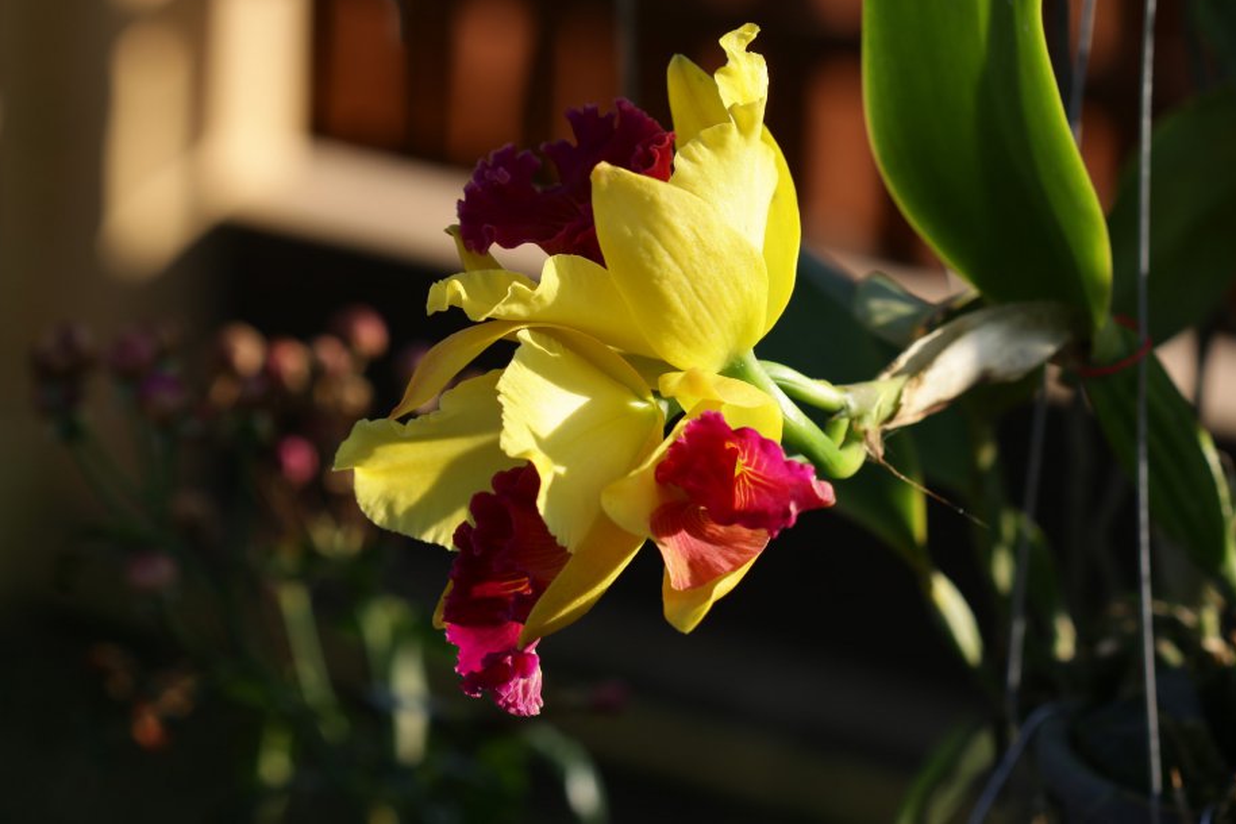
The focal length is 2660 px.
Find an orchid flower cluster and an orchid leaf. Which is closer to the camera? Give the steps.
Orchid flower cluster: pixel (605, 378), depth ≈ 77.8 cm
Orchid leaf: pixel (1194, 215), depth ≈ 103.3 cm
Depths: 77.8 < 103.3
Answer: orchid flower cluster
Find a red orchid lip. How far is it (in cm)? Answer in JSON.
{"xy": [503, 592], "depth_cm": 80.3}
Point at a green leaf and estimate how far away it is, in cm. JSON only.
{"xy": [1183, 482], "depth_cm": 95.1}
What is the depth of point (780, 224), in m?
0.800
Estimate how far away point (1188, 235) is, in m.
1.030
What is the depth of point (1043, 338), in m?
0.901
